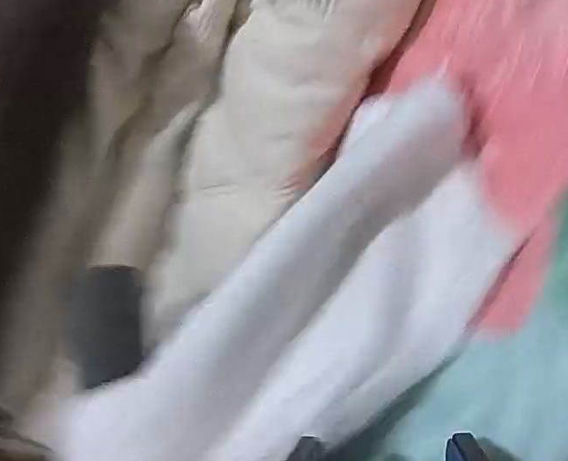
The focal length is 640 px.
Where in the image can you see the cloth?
(323, 295)

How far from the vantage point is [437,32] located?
22.3 cm

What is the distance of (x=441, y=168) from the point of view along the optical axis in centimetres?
17.7

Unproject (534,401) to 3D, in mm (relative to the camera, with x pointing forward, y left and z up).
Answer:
(126, -53, -36)

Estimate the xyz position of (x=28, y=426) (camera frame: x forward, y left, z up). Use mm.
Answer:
(390, 173, -124)

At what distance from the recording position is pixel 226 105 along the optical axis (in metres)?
0.28

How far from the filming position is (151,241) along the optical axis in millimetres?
333

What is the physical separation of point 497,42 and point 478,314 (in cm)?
8.7

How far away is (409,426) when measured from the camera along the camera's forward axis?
0.15 meters

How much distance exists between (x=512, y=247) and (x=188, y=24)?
18.2 centimetres

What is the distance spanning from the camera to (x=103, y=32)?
260 mm

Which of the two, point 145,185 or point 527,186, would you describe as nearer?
point 527,186

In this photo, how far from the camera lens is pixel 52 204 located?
30.7 cm

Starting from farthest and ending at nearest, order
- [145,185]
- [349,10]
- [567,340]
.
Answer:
[145,185] > [349,10] > [567,340]

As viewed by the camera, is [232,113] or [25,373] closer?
[232,113]

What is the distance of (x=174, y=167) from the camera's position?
31.3cm

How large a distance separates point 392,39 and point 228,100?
0.246 ft
